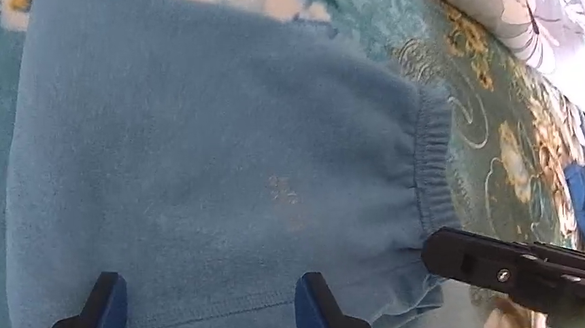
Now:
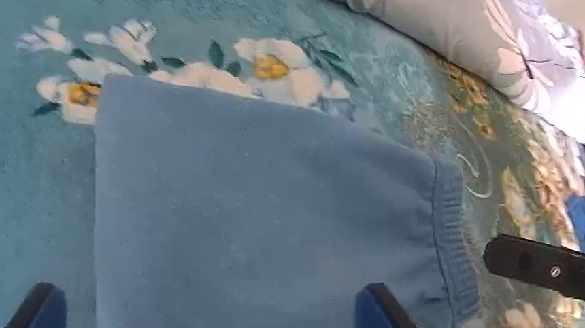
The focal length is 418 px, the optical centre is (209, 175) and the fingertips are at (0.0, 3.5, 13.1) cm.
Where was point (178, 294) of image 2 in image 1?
[87, 217]
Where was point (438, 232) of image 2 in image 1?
[419, 172]
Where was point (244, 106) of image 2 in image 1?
[197, 11]
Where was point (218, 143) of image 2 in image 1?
[159, 48]
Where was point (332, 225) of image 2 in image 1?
[291, 152]
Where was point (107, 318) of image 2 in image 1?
[12, 240]
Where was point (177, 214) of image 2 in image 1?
[96, 123]
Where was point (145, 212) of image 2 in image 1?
[60, 120]
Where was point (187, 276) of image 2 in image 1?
[102, 197]
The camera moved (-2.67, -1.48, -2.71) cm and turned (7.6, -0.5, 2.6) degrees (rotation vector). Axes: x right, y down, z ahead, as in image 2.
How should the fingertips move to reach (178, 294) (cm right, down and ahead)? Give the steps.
Same point in image 1: (87, 217)
Lens distortion: small
Corrected for the turn = (87, 217) rotated by (-7.6, 0.5, -2.6) degrees = (91, 279)
Disparity in x = 91 - 178 = -87 px
Pixels from centre = 91 - 209 = -118 px
Depth = (focal length × move right - pixels from centre × move ahead) / disparity = (418 × (-2.67) - (-118) × (-2.71)) / (-87) = (-1116.06 - 319.78) / (-87) = -1435.84 / (-87) = 16.5 cm
Right of the camera ≈ -1.3 cm
Down from the camera ≈ 4.9 cm
Offset = (right, down, depth) - fingertips = (-1.3, 4.9, 16.5) - (0.0, 3.5, 13.1) = (-1.3, 1.4, 3.4) cm
Would closing now pinch that exact spot? no
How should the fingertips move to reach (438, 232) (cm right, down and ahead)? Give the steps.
Same point in image 1: (419, 172)
Lens distortion: too large to triangulate
Depth ≈ 23.6 cm
Right of the camera ≈ 14.6 cm
Down from the camera ≈ 3.7 cm
Offset = (right, down, depth) - fingertips = (14.6, 3.7, 23.6) - (0.0, 3.5, 13.1) = (14.6, 0.2, 10.5) cm
Would closing now pinch that exact spot? no
